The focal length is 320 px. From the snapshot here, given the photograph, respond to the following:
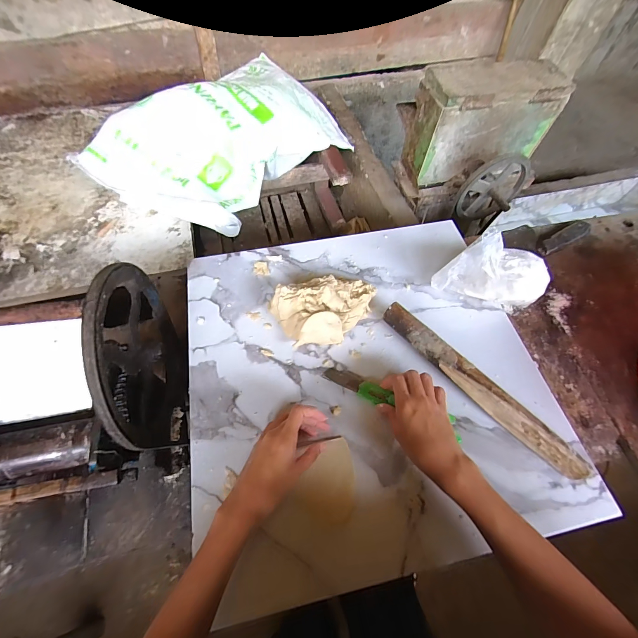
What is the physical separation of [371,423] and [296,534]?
155 mm

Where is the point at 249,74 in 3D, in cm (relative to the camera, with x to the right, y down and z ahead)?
(-21.4, -75.3, 99.2)

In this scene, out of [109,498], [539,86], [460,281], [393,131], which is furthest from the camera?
[393,131]

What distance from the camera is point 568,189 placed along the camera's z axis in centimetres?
162.8

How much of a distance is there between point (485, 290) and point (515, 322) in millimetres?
82

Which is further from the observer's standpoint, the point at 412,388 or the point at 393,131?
the point at 393,131

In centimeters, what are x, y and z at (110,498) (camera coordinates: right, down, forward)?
(-36.7, 31.6, 56.9)

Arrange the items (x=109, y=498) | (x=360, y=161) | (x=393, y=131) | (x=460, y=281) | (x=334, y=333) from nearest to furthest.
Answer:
(x=334, y=333)
(x=460, y=281)
(x=109, y=498)
(x=360, y=161)
(x=393, y=131)

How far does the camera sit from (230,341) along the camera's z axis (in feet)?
1.603

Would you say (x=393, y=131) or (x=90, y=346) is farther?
(x=393, y=131)

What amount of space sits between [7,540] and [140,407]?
37.3 centimetres

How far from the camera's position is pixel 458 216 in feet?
3.049

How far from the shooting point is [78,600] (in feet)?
3.426

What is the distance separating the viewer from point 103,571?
1.107 m

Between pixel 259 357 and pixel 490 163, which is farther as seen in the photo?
pixel 490 163

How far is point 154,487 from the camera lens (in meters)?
0.582

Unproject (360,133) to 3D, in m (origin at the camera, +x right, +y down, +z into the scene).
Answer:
(0.143, -0.639, 1.113)

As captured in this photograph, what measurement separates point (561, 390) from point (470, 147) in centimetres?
68.2

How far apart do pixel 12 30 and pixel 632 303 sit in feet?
5.589

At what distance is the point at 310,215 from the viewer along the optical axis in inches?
45.70

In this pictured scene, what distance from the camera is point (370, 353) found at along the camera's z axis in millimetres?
478

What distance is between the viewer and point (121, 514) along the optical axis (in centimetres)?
55.7

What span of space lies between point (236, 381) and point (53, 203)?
863 millimetres
